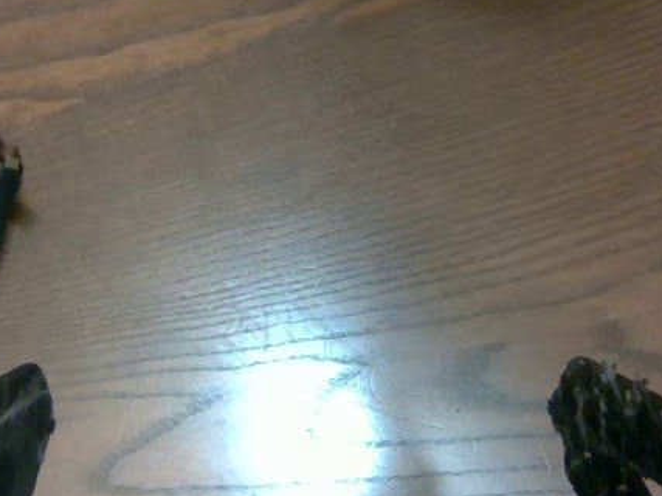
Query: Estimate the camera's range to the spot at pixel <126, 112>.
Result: Approx. 262 mm
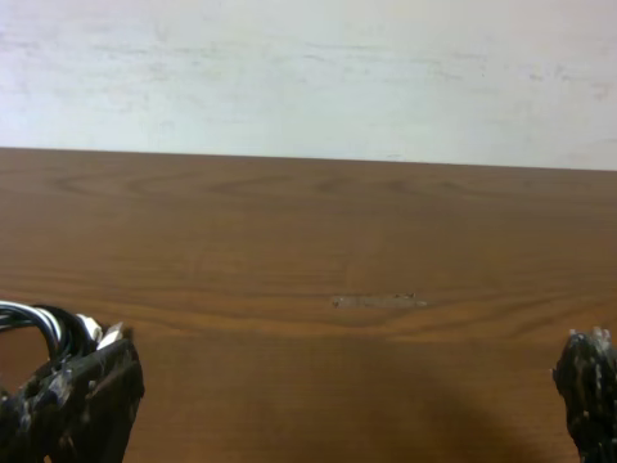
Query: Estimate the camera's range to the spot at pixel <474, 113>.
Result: Approx. 567 mm
